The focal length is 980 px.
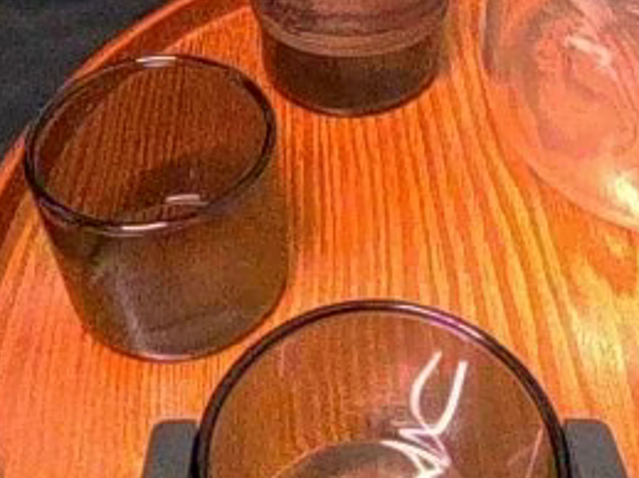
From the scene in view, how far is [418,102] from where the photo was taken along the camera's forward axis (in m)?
0.346

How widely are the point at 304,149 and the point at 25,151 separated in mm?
106

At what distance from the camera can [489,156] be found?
0.326 metres

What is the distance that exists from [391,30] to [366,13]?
11mm

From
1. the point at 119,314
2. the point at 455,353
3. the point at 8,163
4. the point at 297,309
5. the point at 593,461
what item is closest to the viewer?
the point at 593,461

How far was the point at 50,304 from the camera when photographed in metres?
0.296

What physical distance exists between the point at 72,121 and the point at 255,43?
115 mm

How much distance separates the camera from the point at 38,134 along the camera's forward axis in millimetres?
265

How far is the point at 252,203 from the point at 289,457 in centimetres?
7.1

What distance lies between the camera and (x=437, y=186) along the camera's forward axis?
319 millimetres

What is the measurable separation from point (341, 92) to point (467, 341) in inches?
6.40

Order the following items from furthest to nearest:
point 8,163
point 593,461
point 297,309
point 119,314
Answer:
point 8,163
point 297,309
point 119,314
point 593,461

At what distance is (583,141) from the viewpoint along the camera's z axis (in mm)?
282

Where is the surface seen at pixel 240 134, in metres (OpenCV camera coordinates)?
(-0.023, -0.031, 0.282)

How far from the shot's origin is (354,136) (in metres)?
0.337

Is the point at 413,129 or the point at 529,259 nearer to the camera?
the point at 529,259

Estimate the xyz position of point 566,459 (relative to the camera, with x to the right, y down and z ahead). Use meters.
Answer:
(0.044, 0.039, 0.174)

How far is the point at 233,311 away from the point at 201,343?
0.013 m

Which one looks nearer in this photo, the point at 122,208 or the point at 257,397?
the point at 257,397

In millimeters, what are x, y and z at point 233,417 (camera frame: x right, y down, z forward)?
(-16, 33, 186)

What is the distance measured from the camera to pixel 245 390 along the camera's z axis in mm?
186

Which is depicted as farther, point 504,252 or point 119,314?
point 504,252

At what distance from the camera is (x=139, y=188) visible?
0.310m
